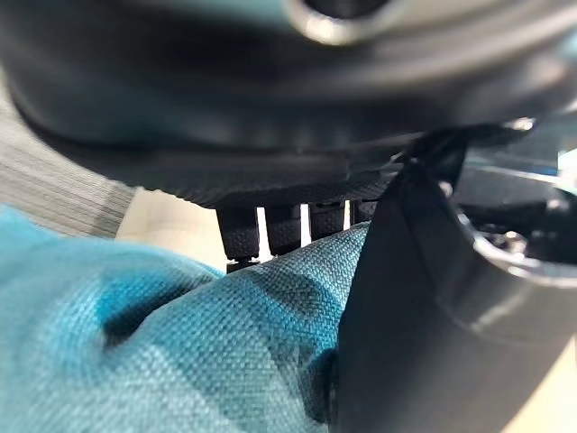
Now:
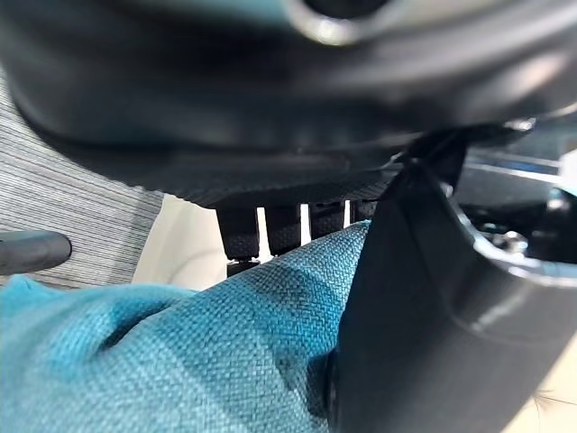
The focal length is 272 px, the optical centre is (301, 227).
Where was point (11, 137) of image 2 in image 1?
out of view
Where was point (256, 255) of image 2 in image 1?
on the gripper
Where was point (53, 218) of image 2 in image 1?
out of view
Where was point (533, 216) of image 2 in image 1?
on the gripper
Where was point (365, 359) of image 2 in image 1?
on the gripper
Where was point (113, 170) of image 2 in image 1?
on the gripper
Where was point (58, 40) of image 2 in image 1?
on the gripper
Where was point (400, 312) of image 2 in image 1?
on the gripper
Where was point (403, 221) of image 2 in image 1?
on the gripper
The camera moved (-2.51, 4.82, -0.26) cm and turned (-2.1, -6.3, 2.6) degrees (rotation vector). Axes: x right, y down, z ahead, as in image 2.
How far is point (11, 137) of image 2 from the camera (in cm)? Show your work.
In image 1: out of view, so can't triangulate
Depth ≈ 45.6 cm
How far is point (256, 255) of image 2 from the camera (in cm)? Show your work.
In image 1: it moves with the camera, so can't triangulate
Depth ≈ 13.7 cm
